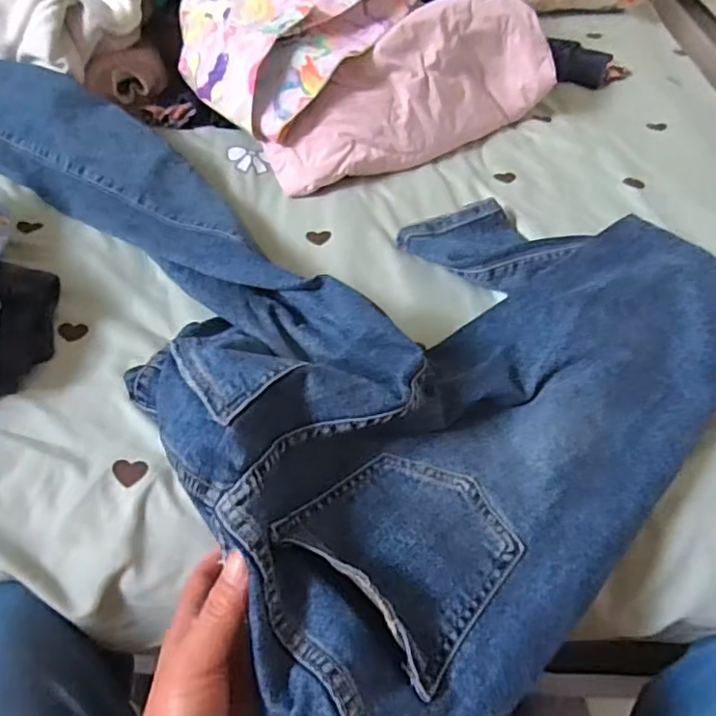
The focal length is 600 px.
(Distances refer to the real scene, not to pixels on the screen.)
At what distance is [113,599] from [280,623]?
15.9cm

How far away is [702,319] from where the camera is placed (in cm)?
52.0

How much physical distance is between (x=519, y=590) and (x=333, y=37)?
60.0 centimetres

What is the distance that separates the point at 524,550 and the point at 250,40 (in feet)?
1.91

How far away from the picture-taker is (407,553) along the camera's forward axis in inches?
15.00

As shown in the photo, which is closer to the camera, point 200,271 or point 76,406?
point 76,406

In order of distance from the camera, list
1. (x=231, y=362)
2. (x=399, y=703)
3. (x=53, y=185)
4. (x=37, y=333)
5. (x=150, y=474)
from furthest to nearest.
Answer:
(x=53, y=185), (x=37, y=333), (x=150, y=474), (x=231, y=362), (x=399, y=703)

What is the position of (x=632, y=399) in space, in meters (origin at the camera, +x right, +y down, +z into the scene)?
(0.211, 0.031, 0.478)

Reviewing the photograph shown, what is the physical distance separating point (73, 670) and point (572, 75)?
95.3 centimetres

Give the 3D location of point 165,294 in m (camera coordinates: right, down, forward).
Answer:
(-0.187, -0.062, 0.577)

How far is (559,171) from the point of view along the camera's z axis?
74.3cm

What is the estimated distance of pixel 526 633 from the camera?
35.0cm

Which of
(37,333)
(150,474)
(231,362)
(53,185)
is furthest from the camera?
(53,185)

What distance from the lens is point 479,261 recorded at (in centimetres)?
57.5

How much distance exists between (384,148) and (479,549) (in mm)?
471

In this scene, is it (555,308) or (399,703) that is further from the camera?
(555,308)

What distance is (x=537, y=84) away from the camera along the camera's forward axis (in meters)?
0.77

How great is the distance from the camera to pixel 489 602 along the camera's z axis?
0.37m

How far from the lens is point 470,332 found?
1.758ft

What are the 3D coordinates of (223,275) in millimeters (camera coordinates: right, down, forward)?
(-118, -72, 519)

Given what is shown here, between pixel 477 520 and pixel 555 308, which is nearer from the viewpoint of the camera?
pixel 477 520

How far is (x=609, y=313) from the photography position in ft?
1.70

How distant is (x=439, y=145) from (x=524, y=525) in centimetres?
49.4
